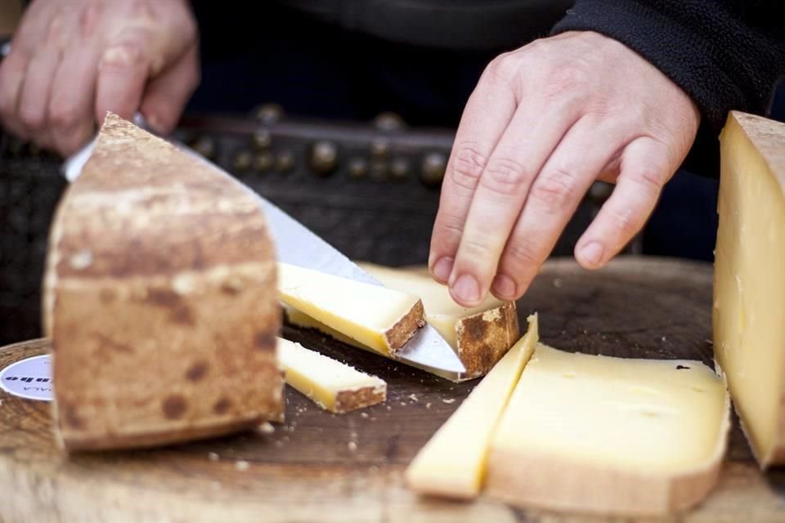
would the aged cheese block near (159, 301) be more than 200 mm across Answer: no
Tell me: the aged cheese block near (159, 301) or the knife, which is nearer the camera? Answer: aged cheese block
